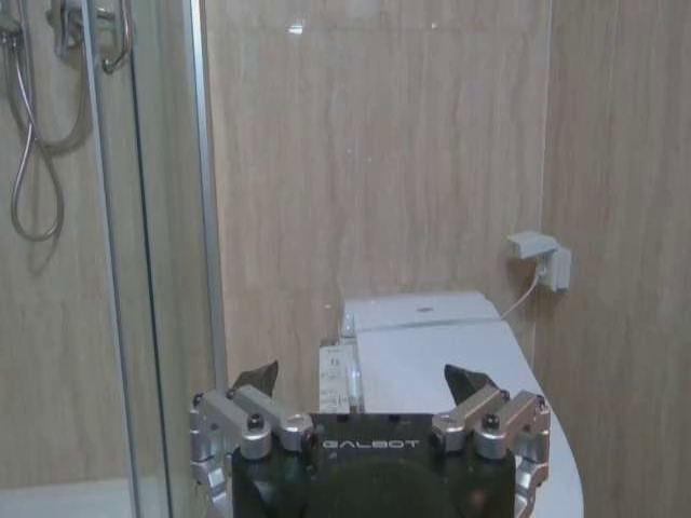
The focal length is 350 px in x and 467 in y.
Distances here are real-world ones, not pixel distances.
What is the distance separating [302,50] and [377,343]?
693 mm

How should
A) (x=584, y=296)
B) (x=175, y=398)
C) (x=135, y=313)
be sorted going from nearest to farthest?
(x=135, y=313)
(x=175, y=398)
(x=584, y=296)

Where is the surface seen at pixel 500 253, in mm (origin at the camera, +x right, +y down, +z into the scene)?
(490, -31, 1104)

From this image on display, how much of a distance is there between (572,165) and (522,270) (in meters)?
0.275

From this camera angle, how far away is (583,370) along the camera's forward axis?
1004 mm

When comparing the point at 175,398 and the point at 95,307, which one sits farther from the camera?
the point at 95,307

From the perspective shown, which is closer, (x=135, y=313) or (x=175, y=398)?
(x=135, y=313)

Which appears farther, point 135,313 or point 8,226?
point 8,226

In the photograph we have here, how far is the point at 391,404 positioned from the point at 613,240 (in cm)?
68.1

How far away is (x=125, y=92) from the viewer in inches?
24.64

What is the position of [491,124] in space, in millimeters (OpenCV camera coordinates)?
(455, -332, 1083)

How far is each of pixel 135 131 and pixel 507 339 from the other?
829mm

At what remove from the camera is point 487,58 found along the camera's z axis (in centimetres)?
107.2

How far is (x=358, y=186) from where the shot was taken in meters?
1.081

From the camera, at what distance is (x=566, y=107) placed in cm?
105.8

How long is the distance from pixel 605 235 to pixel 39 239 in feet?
5.150

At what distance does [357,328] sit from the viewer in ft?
2.729

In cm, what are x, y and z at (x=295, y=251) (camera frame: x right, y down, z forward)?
(-15.9, -3.2, 107.5)

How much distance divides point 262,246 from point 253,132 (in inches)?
10.20

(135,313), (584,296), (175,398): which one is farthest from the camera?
(584,296)

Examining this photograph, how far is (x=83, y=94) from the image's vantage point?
951 millimetres

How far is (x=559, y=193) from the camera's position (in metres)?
1.085

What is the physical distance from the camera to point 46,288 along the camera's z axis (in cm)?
100.3
